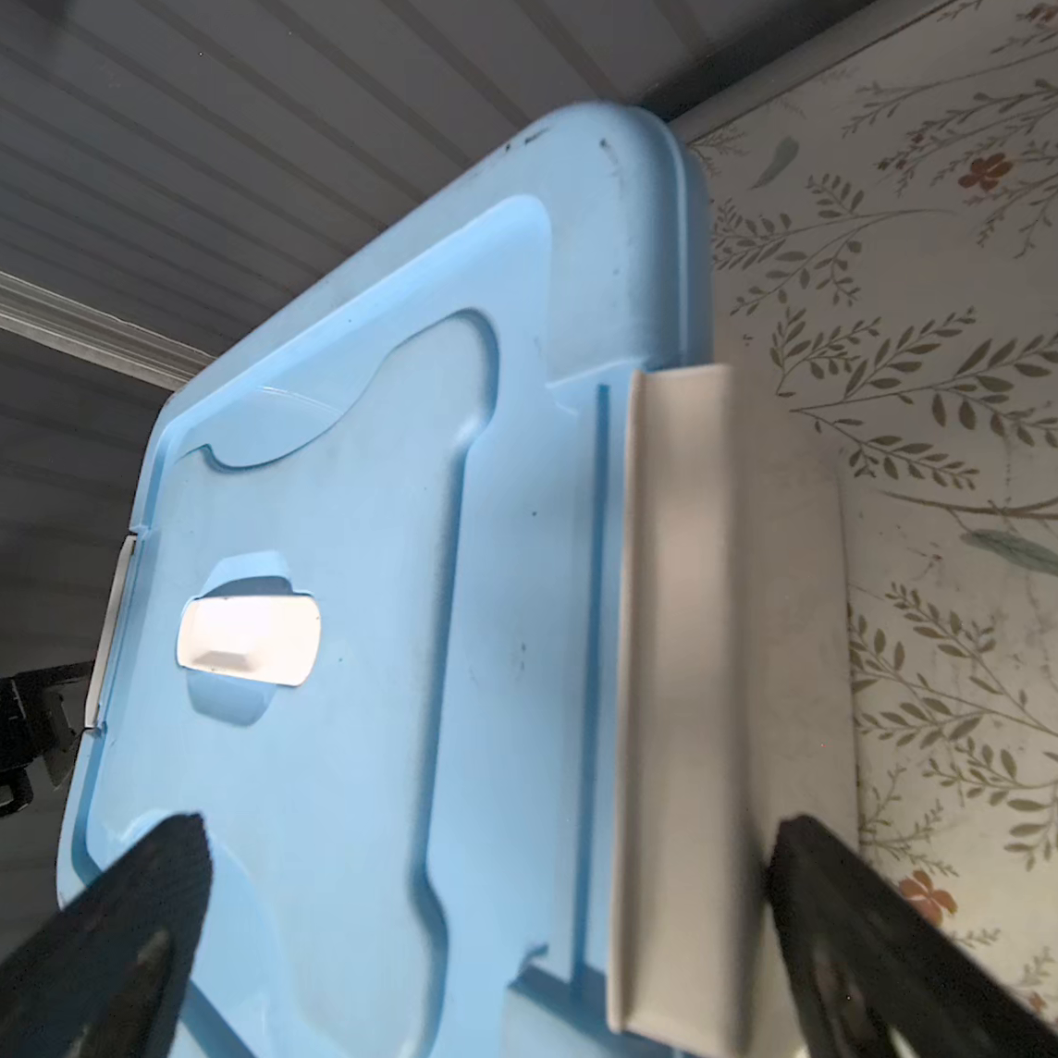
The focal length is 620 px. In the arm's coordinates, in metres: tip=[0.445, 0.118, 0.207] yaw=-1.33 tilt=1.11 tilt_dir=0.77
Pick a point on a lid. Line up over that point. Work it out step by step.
Lid: at (384, 466)
Going straight down, the gripper lands at: (548, 844)
Offset right in the picture ≈ -0.049 m
Offset up in the picture ≈ 0.082 m
Picture right, in the arm's axes = (cos(yaw), sin(yaw)) = (cos(-1.33), sin(-1.33)) = (0.238, -0.971)
Picture up, in the arm's axes = (-sin(yaw), cos(yaw)) = (0.971, 0.238)
Move = offset right × picture right + offset up × picture up = -0.049 × (0.238, -0.971) + 0.082 × (0.971, 0.238) = (0.068, 0.067) m
Goal = tip + move = (0.445, 0.118) + (0.068, 0.067) = (0.513, 0.185) m
Length of the move = √(0.068² + 0.067²) = 0.095 m
Lined up already (within 0.02 m)? 0.095 ≥ 0.02, so no
